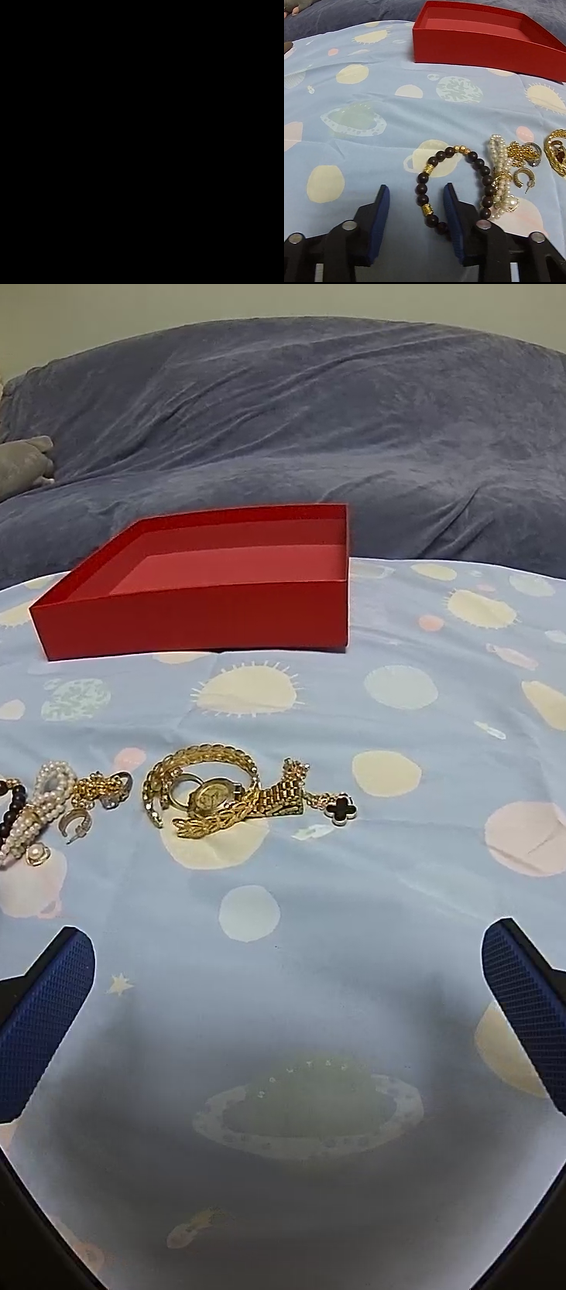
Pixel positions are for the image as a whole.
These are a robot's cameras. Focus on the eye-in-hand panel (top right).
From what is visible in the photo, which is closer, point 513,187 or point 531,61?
point 513,187

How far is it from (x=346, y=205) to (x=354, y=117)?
8.7cm

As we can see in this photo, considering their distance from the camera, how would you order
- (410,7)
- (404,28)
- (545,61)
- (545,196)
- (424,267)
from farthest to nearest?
(410,7)
(404,28)
(545,61)
(545,196)
(424,267)

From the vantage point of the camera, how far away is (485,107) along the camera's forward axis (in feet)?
0.589

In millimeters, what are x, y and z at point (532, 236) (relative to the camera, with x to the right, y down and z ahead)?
(49, 42, 65)

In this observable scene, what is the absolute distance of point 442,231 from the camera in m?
0.107

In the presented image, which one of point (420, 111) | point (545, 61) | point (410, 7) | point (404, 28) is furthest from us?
point (410, 7)

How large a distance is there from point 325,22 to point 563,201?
101.8 centimetres

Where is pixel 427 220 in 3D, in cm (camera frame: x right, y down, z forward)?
(0.2, 5.1, 11.1)

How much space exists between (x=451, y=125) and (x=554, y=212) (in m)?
0.118

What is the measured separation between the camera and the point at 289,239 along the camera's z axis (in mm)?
58

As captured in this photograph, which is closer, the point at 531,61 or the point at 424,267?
the point at 424,267

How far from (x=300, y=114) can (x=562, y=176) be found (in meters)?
0.274

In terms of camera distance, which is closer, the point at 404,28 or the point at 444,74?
the point at 444,74

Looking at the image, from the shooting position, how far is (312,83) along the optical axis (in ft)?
0.685

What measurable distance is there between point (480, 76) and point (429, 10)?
0.882 ft

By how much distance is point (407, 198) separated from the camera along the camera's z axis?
4.82 inches

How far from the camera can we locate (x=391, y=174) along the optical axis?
0.437 feet

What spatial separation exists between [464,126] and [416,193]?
0.243ft

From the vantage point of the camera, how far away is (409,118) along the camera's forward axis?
0.167 metres

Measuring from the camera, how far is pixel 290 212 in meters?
0.108

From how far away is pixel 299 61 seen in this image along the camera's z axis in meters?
0.259

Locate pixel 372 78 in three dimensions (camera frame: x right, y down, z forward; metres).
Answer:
(-0.063, -0.075, 0.209)
